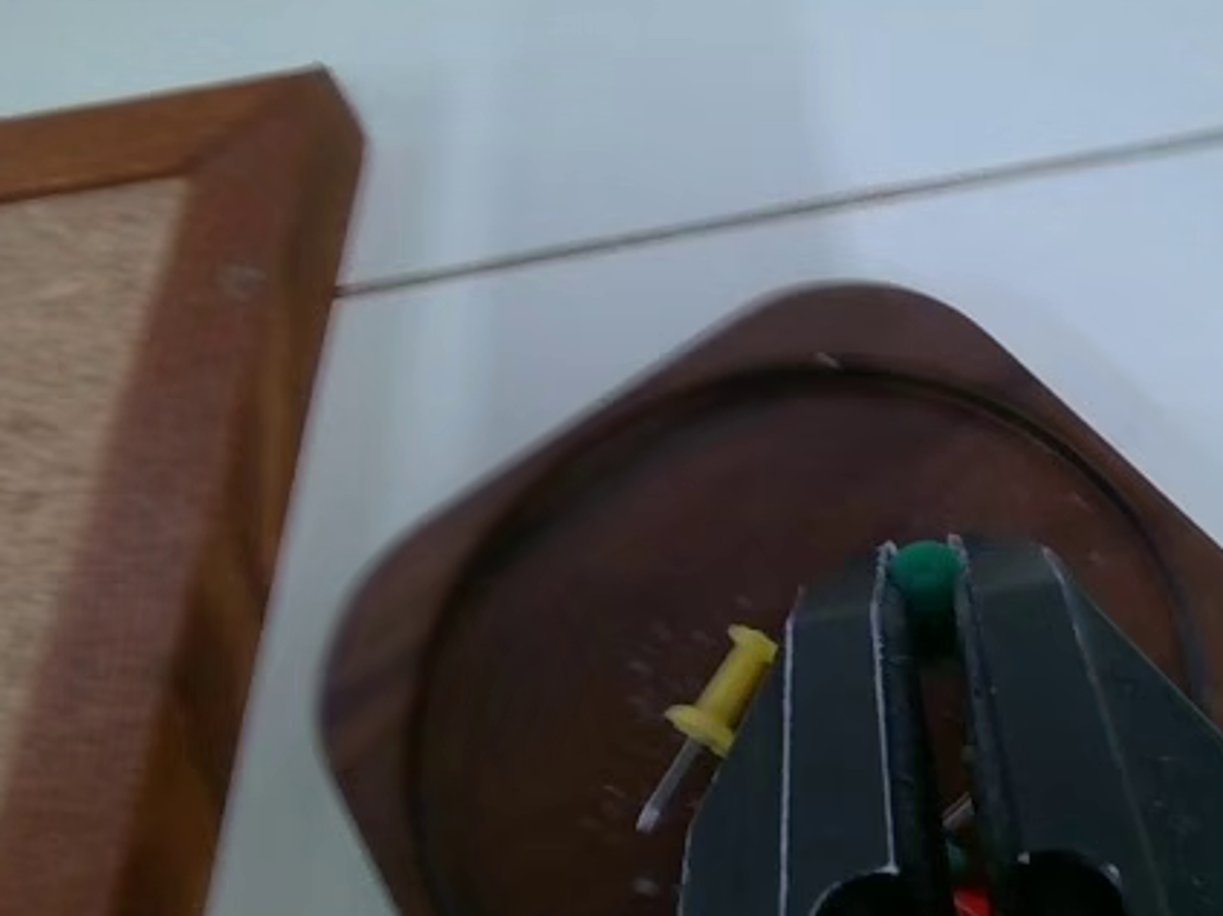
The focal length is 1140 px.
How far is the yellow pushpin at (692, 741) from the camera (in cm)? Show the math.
Real span ≈ 2.5 cm
Endpoints: (652, 828), (746, 629)
Span in the image = √((746 − 652)² + (828 − 629)²) = 220 px
Depth = focal length × real span ÷ span in the image = 1140 × 2.5 ÷ 220 = 13.0 cm
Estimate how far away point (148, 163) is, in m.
0.166
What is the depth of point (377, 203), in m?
0.175
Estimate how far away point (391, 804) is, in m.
0.123
